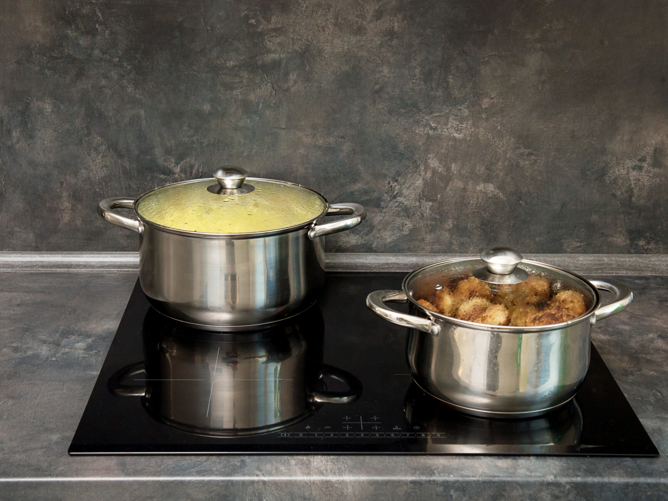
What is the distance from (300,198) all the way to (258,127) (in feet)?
0.73

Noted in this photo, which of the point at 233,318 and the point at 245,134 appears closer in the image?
the point at 233,318

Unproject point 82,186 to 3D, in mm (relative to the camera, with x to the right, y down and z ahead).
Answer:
(-511, -130, 1268)

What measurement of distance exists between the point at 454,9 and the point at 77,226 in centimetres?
87

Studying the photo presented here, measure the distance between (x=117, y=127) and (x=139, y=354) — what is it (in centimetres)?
49

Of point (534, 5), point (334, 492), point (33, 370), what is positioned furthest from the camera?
point (534, 5)

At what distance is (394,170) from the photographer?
127 centimetres

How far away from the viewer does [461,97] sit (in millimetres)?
1227

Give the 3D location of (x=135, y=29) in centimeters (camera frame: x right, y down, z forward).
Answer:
(-37, -41, 117)

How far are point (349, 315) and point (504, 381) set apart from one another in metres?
0.40

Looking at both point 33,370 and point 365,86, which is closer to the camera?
point 33,370

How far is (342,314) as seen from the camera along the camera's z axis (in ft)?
3.75

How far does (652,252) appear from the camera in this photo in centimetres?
134

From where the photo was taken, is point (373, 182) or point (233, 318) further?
point (373, 182)

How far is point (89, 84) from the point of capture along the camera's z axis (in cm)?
120

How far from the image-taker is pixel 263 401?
2.85 feet

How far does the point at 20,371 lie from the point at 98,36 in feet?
2.07

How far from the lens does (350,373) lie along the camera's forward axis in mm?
957

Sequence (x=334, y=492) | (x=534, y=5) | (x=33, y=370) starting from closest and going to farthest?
(x=334, y=492) < (x=33, y=370) < (x=534, y=5)

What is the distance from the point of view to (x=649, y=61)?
121 centimetres

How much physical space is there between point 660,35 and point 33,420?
4.11ft

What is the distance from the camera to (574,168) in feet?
4.19

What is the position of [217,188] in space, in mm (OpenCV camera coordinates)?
(-204, -108, 1093)
